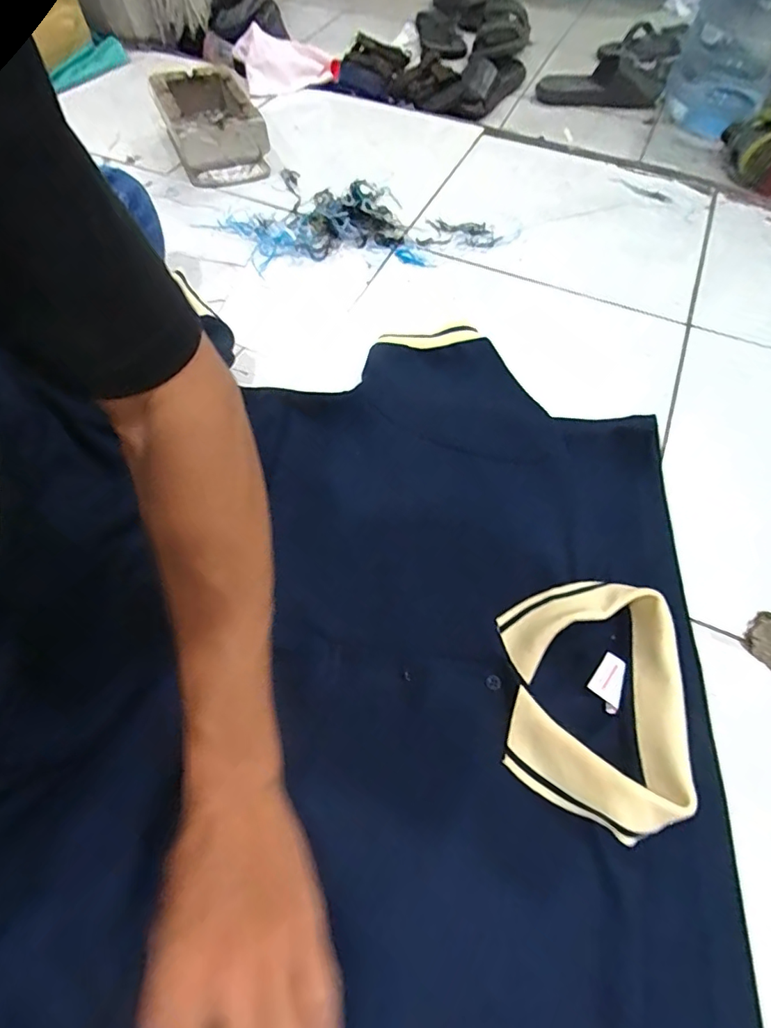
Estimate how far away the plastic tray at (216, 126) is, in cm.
78.8
